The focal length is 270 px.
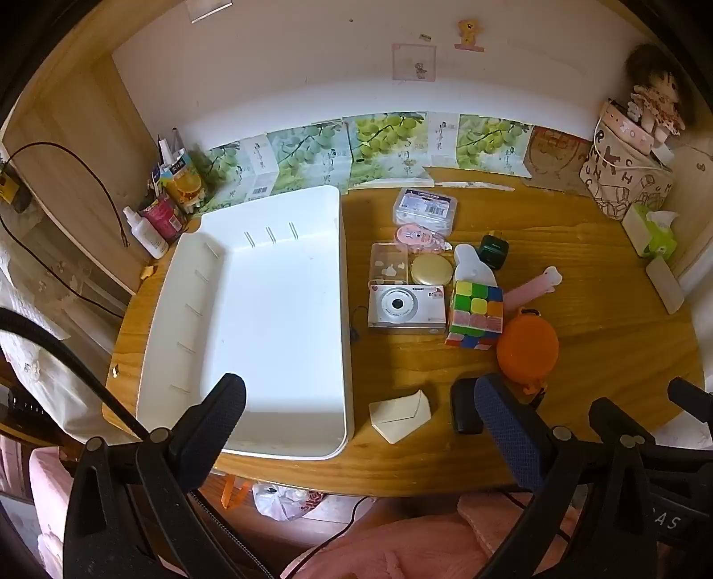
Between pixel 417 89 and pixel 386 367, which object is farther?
pixel 417 89

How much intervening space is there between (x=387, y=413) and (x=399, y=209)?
26.8cm

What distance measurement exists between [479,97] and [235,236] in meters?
0.474

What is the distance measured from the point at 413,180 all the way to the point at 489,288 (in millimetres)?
267

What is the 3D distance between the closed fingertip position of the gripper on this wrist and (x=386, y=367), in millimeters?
171

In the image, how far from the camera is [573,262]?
1.058 feet

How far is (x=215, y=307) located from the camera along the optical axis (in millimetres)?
361

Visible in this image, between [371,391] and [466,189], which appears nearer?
[371,391]

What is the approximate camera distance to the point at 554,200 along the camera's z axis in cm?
38.7

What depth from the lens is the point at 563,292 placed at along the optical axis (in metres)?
0.303

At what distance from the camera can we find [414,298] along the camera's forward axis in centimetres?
30.7

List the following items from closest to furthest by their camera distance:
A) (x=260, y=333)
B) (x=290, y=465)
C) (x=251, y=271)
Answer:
1. (x=290, y=465)
2. (x=260, y=333)
3. (x=251, y=271)

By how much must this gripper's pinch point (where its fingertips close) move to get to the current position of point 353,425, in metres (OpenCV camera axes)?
(-0.004, 0.091, 0.115)

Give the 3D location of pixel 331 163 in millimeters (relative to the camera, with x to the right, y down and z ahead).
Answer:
(-53, -267, 495)

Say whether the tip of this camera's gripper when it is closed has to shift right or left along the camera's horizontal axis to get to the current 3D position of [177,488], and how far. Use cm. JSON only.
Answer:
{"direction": "left", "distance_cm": 4.5}

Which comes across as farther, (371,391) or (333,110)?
(333,110)

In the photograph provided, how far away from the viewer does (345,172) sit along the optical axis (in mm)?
475

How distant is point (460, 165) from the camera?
0.452 metres

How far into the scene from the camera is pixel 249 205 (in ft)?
1.125

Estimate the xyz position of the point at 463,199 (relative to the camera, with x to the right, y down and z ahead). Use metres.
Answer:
(0.174, -0.162, 0.407)

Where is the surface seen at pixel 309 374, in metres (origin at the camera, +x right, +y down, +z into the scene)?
(-0.055, 0.088, 0.298)

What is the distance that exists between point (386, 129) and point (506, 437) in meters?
0.502

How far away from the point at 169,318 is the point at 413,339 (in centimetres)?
30.7

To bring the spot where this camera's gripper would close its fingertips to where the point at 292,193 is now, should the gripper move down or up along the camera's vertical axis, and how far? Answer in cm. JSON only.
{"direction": "up", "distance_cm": 17.1}

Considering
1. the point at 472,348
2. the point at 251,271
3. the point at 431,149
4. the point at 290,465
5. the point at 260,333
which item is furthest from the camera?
the point at 431,149

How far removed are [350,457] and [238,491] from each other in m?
0.668

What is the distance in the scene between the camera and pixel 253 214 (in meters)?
0.354
